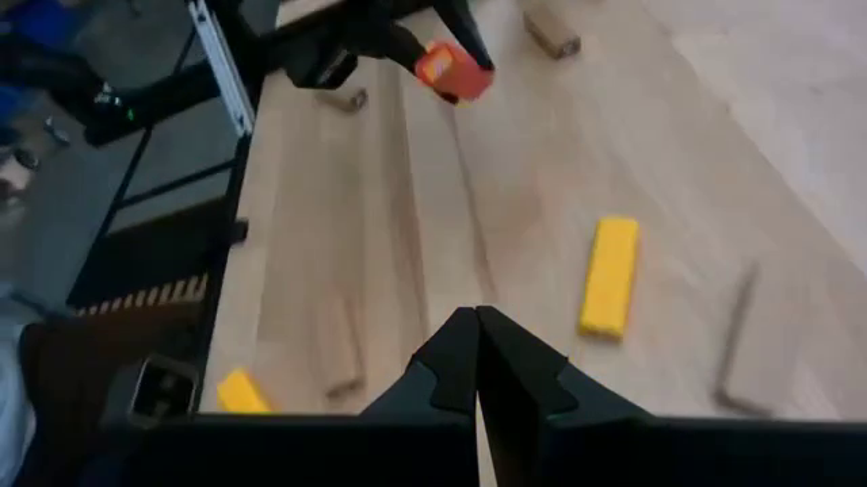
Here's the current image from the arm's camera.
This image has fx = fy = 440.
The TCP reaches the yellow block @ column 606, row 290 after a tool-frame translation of 8.6 cm to the right, 5.5 cm down and 12.8 cm forward.
